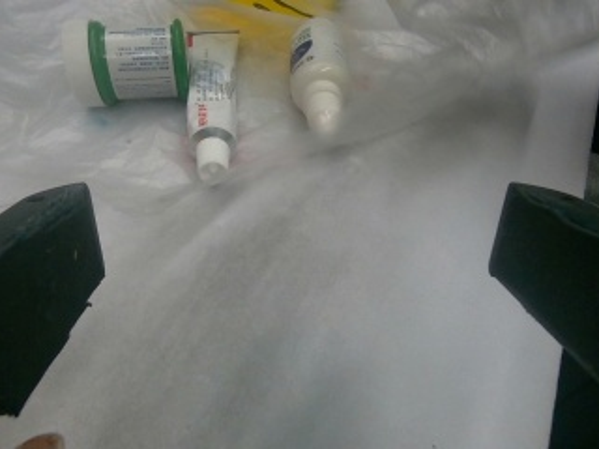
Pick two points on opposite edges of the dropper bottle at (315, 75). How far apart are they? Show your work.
Real size ~ 3.0 cm
Opposite edges: (291, 75), (347, 75)
Apparent size = 347 - 291 = 56 px
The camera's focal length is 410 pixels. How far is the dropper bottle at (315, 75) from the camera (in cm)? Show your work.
Depth = focal length * real size / apparent size = 410 * 3.0 / 56 = 22.0 cm
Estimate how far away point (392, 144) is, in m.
0.211
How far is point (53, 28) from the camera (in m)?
0.262
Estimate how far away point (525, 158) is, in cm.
21.1
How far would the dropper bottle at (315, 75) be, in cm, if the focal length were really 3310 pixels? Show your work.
Depth = focal length * real size / apparent size = 3310 * 3.0 / 56 = 177.3 cm
